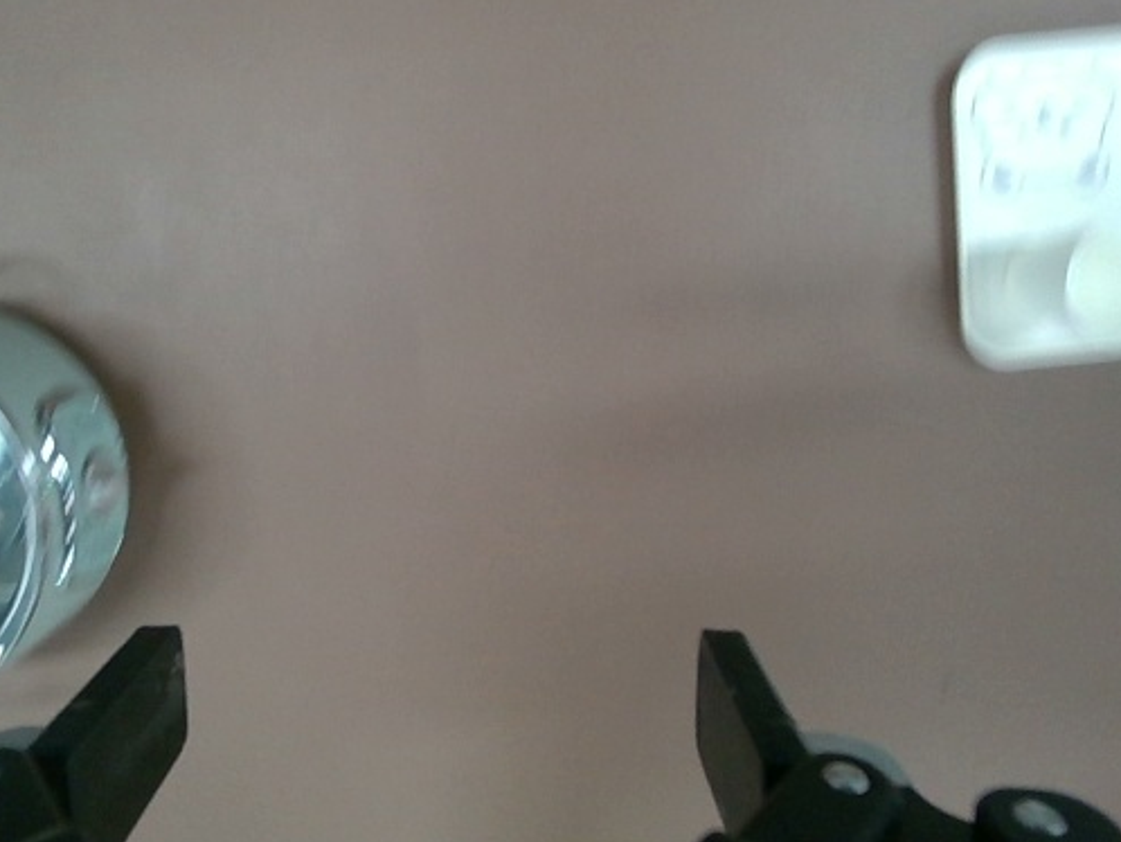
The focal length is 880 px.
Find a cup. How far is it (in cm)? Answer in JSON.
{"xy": [1115, 273], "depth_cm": 62.7}
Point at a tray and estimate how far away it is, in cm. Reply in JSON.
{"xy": [1029, 327], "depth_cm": 62.8}
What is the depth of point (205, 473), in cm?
62.9
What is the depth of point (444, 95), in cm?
60.8
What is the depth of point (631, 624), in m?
0.647
